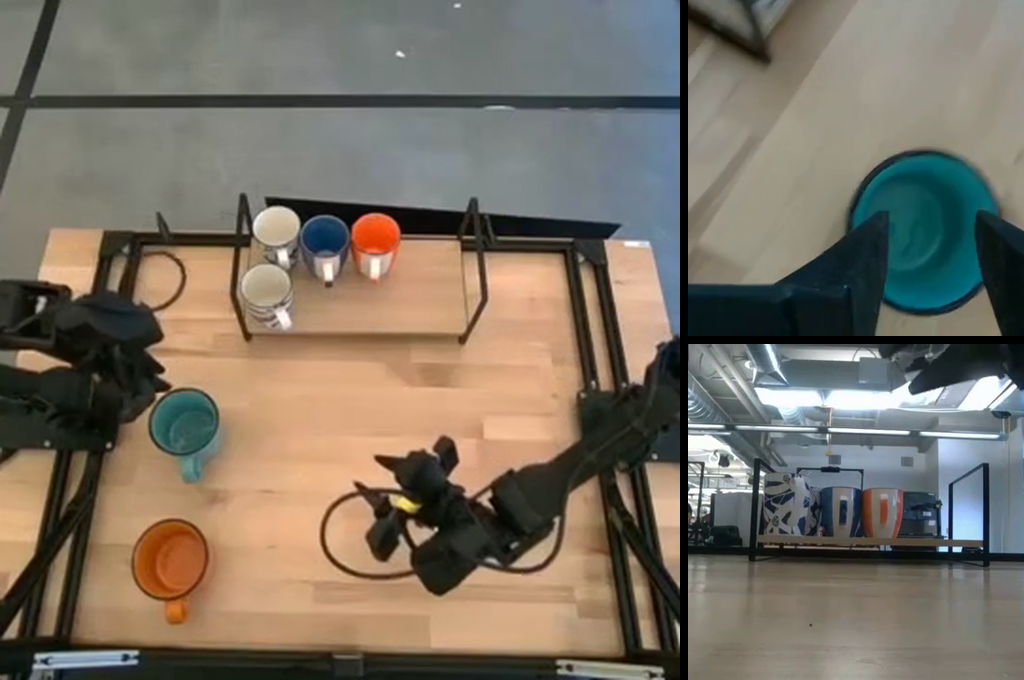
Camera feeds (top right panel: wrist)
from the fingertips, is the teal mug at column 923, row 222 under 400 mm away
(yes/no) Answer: Yes
